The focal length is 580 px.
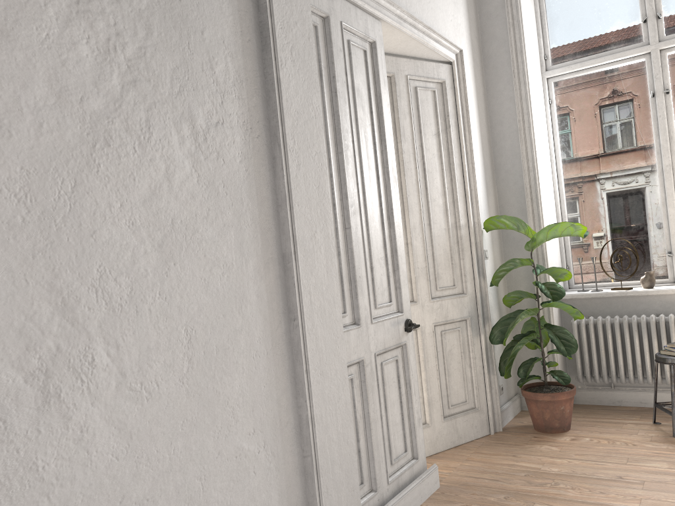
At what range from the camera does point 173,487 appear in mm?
1908

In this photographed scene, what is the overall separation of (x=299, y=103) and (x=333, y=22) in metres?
0.64

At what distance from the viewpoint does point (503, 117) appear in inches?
194

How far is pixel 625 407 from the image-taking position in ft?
15.5

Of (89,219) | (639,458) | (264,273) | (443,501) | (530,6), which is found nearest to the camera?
(89,219)

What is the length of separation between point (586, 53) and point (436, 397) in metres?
3.23

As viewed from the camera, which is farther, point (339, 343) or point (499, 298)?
point (499, 298)

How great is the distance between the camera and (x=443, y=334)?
422cm

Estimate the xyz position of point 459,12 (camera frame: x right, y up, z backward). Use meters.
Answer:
(0.97, 1.94, -4.63)

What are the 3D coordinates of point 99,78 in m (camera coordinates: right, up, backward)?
(-0.74, 0.56, -1.81)

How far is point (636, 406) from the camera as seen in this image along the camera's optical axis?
4.71 m

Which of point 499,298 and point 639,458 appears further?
point 499,298

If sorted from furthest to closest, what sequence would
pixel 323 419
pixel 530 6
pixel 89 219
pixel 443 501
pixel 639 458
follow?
pixel 530 6, pixel 639 458, pixel 443 501, pixel 323 419, pixel 89 219

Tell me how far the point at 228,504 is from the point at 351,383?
0.98 metres

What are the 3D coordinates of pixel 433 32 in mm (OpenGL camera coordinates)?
(663, 1558, -4038)

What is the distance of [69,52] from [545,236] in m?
3.53

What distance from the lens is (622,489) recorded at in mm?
3214

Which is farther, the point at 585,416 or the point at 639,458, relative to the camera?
the point at 585,416

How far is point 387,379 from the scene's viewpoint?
3227 millimetres

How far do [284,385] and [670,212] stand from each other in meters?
3.79

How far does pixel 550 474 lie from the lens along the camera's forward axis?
11.6ft

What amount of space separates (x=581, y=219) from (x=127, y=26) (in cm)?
428

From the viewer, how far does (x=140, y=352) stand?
1.85 metres
